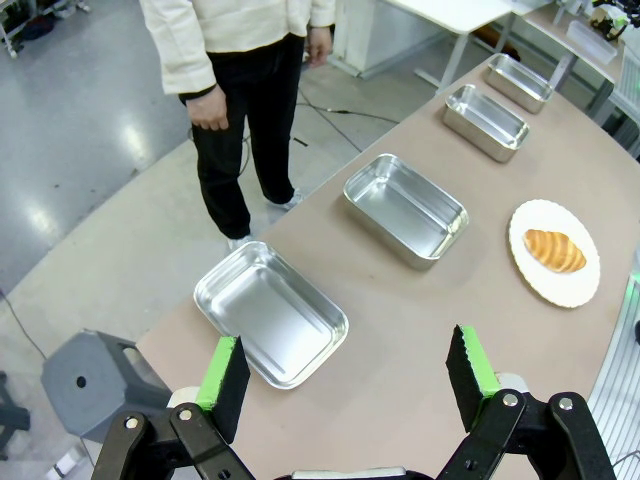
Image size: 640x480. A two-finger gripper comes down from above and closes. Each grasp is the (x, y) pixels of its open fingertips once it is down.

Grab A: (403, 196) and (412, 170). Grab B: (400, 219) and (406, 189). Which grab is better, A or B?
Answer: A

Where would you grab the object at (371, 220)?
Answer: [[335, 185], [366, 198]]

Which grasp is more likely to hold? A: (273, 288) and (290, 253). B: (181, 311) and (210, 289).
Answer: A

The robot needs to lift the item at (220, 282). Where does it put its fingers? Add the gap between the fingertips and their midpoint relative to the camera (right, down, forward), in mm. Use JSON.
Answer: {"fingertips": [[214, 349], [241, 324]], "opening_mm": 50, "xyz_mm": [-122, 121, 460]}

